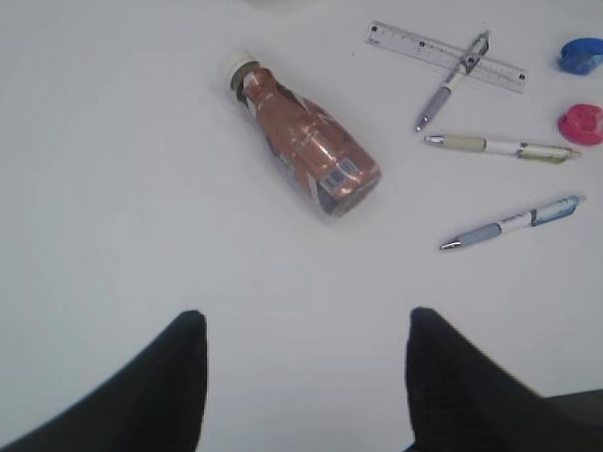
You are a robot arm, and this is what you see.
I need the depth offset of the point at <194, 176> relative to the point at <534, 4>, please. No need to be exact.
-11 cm
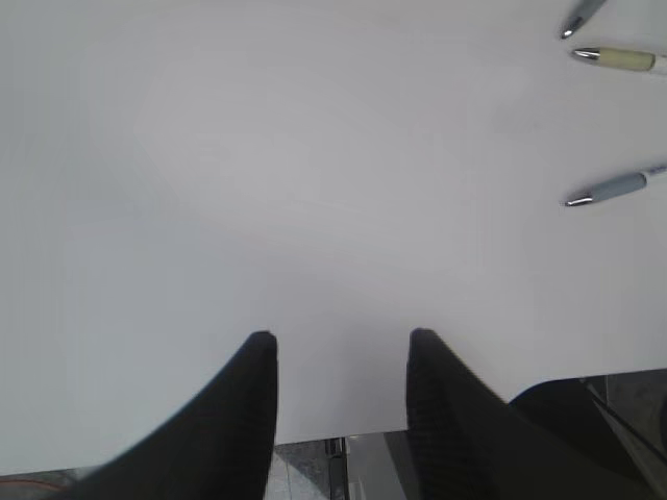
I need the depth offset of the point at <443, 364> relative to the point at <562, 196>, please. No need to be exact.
-27 cm
